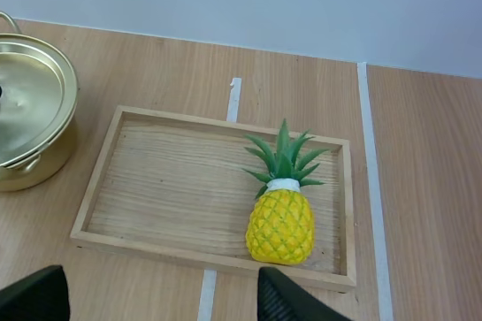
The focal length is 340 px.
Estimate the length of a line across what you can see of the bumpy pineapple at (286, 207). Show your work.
Actual size ≈ 13.0 cm
Edge pixels: (286, 122), (286, 263)
Size in pixels = 263 - 122 = 141 px
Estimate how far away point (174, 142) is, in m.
0.381
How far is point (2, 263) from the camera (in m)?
0.323
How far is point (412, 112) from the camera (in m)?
0.421
